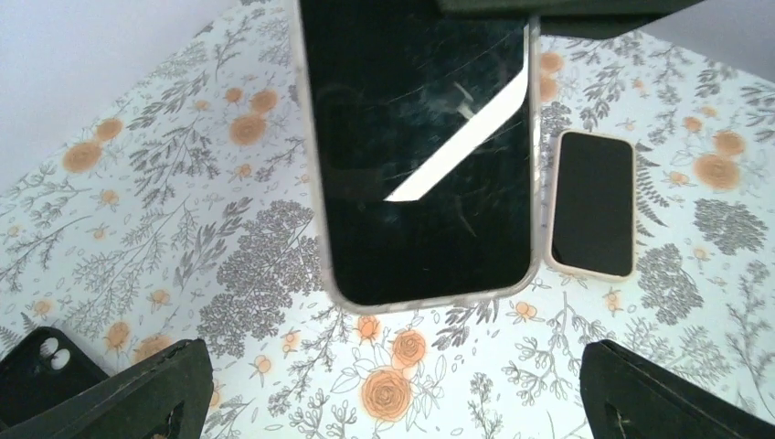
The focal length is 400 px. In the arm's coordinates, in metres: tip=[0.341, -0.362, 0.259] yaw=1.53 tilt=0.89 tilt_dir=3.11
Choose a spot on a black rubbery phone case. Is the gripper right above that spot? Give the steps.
Black rubbery phone case: pixel (36, 386)
Spot straight below the gripper: (404, 397)
Offset right in the picture ≈ -0.305 m
Offset up in the picture ≈ 0.010 m
Picture right, in the arm's axes = (cos(yaw), sin(yaw)) = (cos(1.53), sin(1.53)) = (0.041, 0.999)
Picture up, in the arm's axes = (-sin(yaw), cos(yaw)) = (-0.999, 0.041)
Move = offset right × picture right + offset up × picture up = -0.305 × (0.041, 0.999) + 0.010 × (-0.999, 0.041) = (-0.022, -0.304) m
New position = tip + move = (0.341, -0.362) + (-0.022, -0.304) = (0.319, -0.666) m
Distance to move = √((-0.022)² + (-0.304)²) = 0.305 m
Lined up (within 0.02 m)? 0.305 ≥ 0.02, so no
